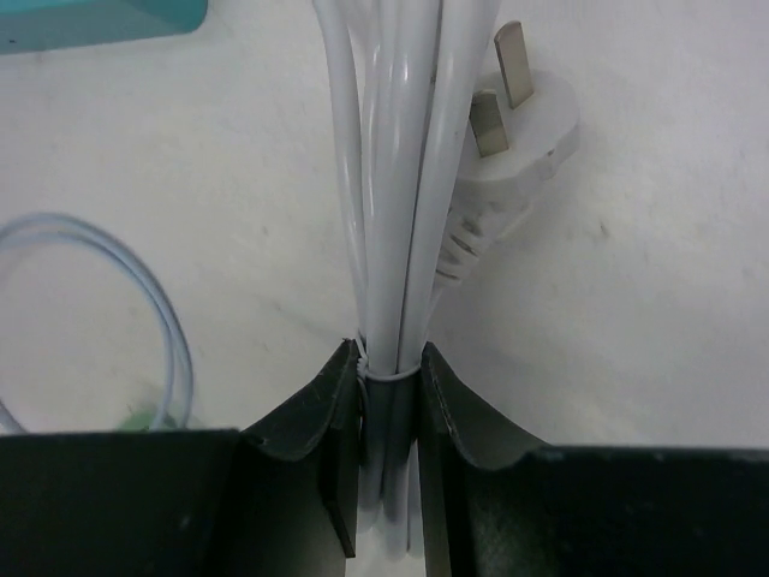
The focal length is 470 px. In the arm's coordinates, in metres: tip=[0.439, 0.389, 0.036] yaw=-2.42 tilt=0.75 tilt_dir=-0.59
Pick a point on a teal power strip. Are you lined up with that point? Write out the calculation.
Teal power strip: at (33, 24)
Spot straight below the gripper: (402, 338)
Offset right in the image ≈ -0.126 m
Offset up in the image ≈ 0.107 m
Image right, in the arm's axes = (cos(yaw), sin(yaw)) = (cos(-2.42), sin(-2.42)) = (-0.751, -0.661)
Image up, in the arm's axes = (-sin(yaw), cos(yaw)) = (0.661, -0.751)
Move = offset right · image right + offset up · image up = -0.126 · (-0.751, -0.661) + 0.107 · (0.661, -0.751) = (0.165, 0.003) m
Target = tip + move = (0.439, 0.389) + (0.165, 0.003) = (0.604, 0.392) m
Length of the move = √(0.165² + 0.003²) = 0.165 m
Lined up (within 0.02 m)? 0.165 ≥ 0.02, so no
